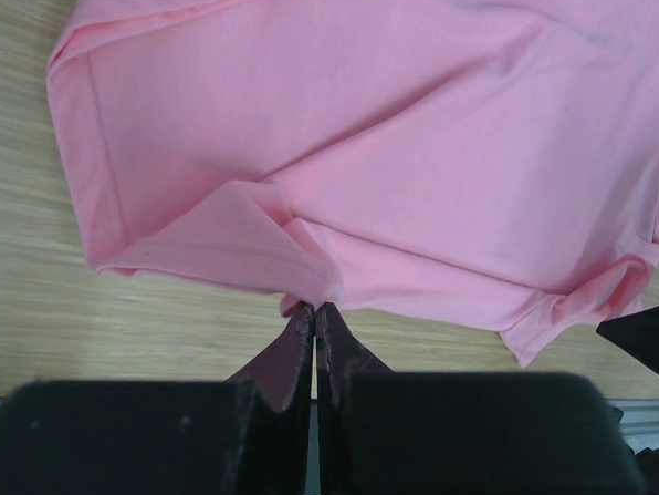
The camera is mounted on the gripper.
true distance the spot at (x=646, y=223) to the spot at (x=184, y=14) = 49.5cm.
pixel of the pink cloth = (x=415, y=152)
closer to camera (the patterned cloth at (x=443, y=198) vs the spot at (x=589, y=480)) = Not in this picture.
